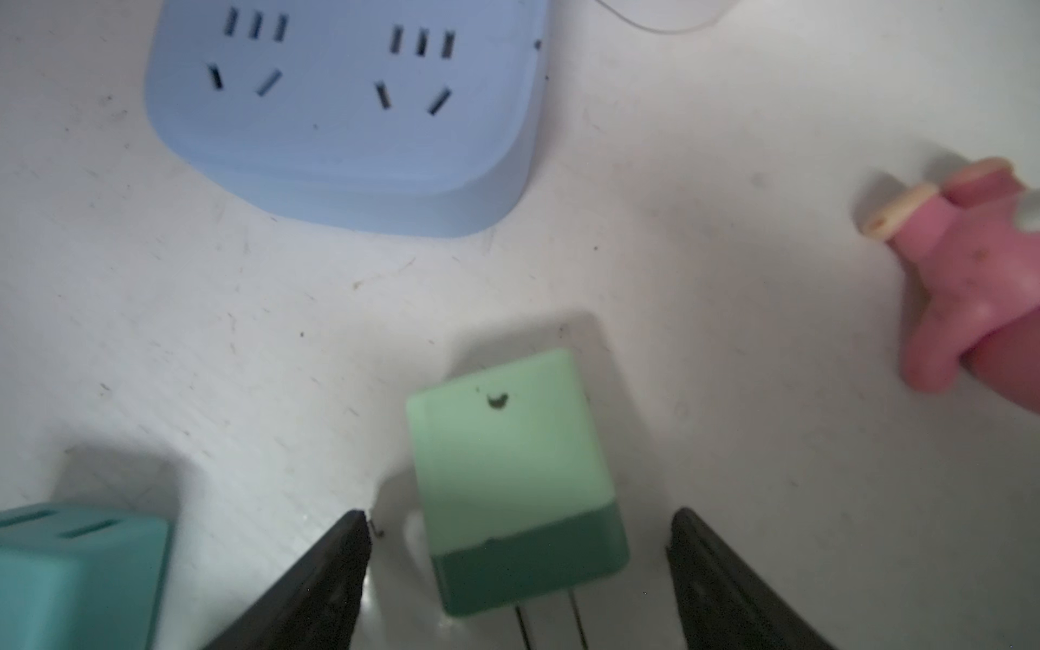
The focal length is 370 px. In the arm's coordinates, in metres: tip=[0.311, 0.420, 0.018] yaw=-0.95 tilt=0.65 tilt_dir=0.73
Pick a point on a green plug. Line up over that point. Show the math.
Green plug: pixel (507, 450)
Where the gripper would land: (514, 527)
Offset right in the image: about 0.001 m
Offset up in the image: about 0.022 m
Image right, in the arm's axes = (cos(yaw), sin(yaw)) = (cos(-0.95), sin(-0.95)) = (0.582, -0.813)
Image up, in the arm's axes = (-sin(yaw), cos(yaw)) = (0.813, 0.582)
Move = offset right * image right + offset up * image up = 0.001 * (0.582, -0.813) + 0.022 * (0.813, 0.582) = (0.018, 0.012) m
New position = tip + move = (0.311, 0.420) + (0.018, 0.012) = (0.329, 0.432) m
Length of the move = sqrt(0.018^2 + 0.012^2) = 0.022 m
Lined up before the move (within 0.02 m)? 0.022 >= 0.02, so no
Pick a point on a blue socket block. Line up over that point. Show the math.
Blue socket block: pixel (337, 112)
Where the gripper would land: (514, 527)
Offset right in the image: about -0.039 m
Offset up in the image: about 0.093 m
Image right, in the arm's axes = (cos(yaw), sin(yaw)) = (cos(-0.95), sin(-0.95)) = (0.582, -0.813)
Image up, in the arm's axes = (-sin(yaw), cos(yaw)) = (0.813, 0.582)
Move = offset right * image right + offset up * image up = -0.039 * (0.582, -0.813) + 0.093 * (0.813, 0.582) = (0.053, 0.086) m
New position = tip + move = (0.311, 0.420) + (0.053, 0.086) = (0.364, 0.506) m
Length of the move = sqrt(0.053^2 + 0.086^2) = 0.101 m
Lined up before the move (within 0.02 m)? 0.101 >= 0.02, so no
